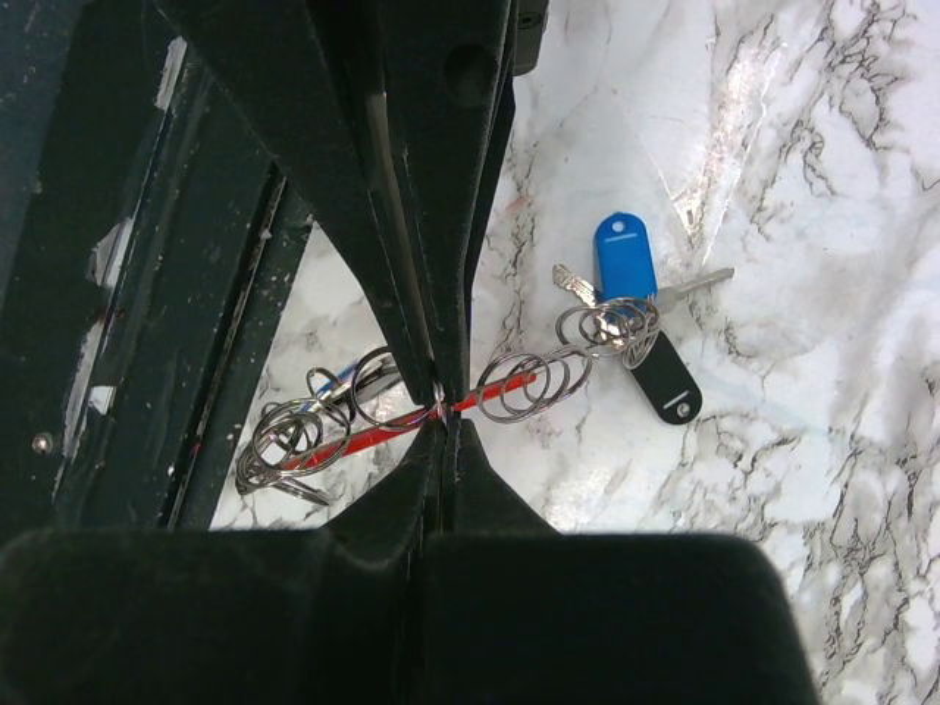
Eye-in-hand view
1. Looking at this image, is the blue key @ (622, 243) to the left of the gripper?
No.
2. Which side should the gripper move toward to decrease its distance from the silver key @ (670, 294)?
right
